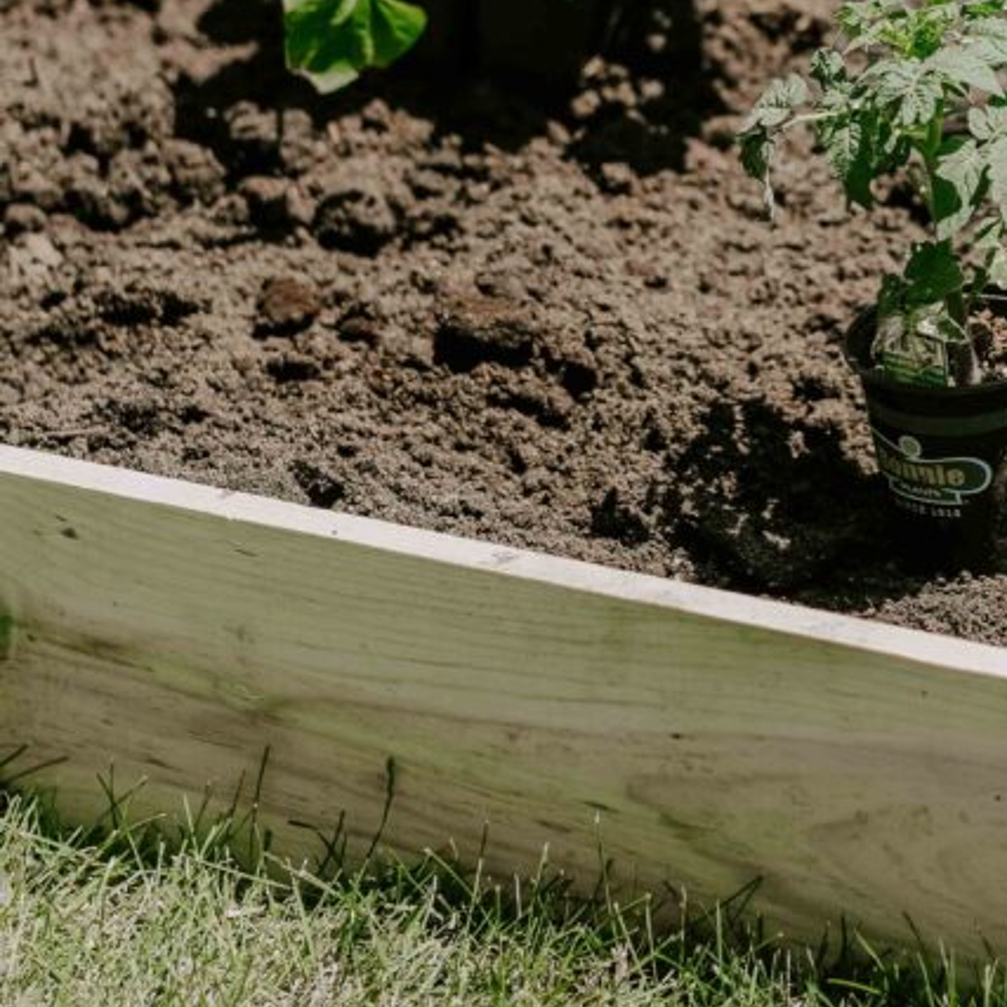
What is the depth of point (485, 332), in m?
3.320
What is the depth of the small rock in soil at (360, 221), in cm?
351.2
